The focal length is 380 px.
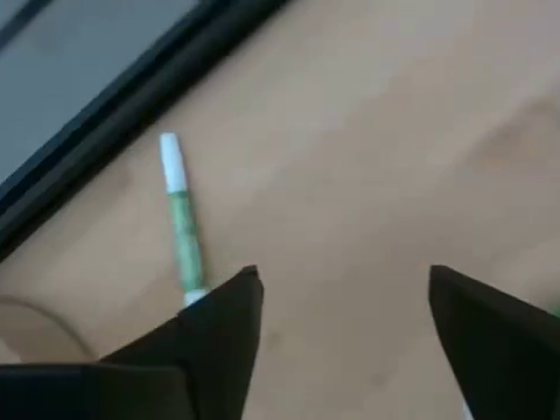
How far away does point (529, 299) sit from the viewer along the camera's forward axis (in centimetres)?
15.1

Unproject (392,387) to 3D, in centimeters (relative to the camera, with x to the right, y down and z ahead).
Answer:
(5.0, 7.9, 16.2)

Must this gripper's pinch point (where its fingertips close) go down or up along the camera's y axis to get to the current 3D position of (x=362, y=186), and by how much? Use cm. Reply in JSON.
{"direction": "up", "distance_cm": 3.1}

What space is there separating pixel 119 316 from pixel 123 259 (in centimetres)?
2.9

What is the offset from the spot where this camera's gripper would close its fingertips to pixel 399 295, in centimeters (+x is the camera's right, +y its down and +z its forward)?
(3.5, 1.8, 5.6)

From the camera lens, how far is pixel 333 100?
176mm

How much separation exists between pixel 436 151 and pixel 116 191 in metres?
0.16

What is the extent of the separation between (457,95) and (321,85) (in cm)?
6.2

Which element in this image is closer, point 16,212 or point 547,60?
point 547,60

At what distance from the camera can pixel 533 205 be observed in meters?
0.15

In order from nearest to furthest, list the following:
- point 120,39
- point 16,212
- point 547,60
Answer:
point 547,60 < point 16,212 < point 120,39

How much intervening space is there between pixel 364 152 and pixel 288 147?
3.6 cm

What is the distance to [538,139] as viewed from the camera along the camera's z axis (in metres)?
0.15

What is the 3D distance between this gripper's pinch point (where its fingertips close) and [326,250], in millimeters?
65

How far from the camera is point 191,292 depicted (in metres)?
0.19

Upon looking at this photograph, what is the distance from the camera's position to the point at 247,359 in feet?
0.29

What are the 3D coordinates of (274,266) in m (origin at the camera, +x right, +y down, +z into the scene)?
(-0.002, 0.027, 0.178)

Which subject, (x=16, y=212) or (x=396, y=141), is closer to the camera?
(x=396, y=141)

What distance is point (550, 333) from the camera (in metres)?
0.06

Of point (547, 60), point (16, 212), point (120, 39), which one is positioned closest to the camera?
point (547, 60)

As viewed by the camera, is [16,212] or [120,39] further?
[120,39]

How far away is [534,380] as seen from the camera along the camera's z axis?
0.197ft

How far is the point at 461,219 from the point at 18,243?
22.3 cm

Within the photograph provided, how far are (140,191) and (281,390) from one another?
0.12m

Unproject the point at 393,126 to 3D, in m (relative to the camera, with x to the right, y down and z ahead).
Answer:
(0.052, -0.038, 0.169)

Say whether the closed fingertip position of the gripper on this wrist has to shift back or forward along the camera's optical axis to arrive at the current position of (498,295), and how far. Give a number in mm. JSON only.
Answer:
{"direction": "back", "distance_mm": 28}

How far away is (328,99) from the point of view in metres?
0.18
